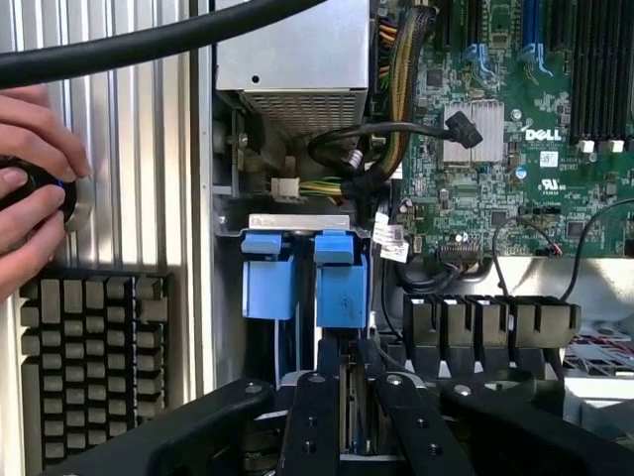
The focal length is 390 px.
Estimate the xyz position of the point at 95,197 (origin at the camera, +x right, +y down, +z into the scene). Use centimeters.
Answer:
(-19.6, -3.9, 34.3)

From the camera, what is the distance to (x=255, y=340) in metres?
0.240

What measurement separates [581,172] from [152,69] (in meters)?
0.358

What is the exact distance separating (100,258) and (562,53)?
412 millimetres

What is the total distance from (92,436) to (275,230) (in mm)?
279

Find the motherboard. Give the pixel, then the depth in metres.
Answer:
[515,118], 0.294 metres

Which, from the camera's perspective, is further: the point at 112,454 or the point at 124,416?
the point at 124,416

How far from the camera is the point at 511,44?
0.953 feet

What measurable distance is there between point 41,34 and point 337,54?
0.319m

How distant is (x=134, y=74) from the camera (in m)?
0.331

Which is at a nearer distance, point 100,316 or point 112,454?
point 112,454

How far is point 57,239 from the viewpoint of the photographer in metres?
0.309

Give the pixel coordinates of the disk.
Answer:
[349, 396]

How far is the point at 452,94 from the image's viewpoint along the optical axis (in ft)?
0.972

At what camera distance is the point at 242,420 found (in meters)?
0.096

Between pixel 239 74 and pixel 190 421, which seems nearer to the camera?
pixel 190 421

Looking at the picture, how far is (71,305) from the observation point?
1.030 ft

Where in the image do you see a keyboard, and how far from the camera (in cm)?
[93, 367], 31.5 cm

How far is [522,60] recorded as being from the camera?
0.291 metres

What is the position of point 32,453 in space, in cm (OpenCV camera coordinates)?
(-24.2, 18.0, 32.8)
